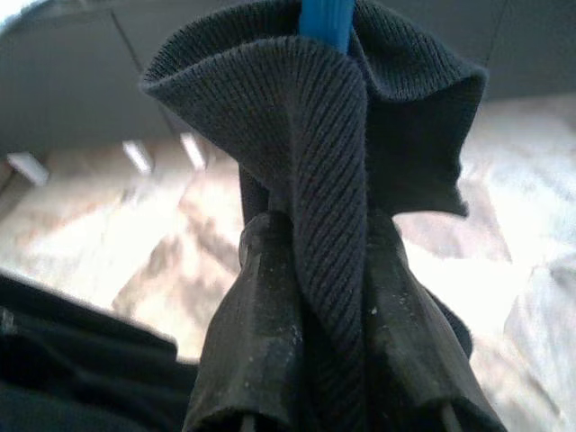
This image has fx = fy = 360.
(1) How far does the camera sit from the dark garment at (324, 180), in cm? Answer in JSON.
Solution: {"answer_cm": 5.9}
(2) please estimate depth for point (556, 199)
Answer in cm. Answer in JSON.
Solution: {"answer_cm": 90.6}
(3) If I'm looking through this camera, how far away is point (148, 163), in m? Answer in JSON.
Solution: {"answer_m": 1.159}
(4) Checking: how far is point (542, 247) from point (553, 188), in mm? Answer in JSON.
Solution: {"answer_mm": 190}
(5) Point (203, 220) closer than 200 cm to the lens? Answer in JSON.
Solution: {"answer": true}
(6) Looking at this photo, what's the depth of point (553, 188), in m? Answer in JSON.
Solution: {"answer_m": 0.924}
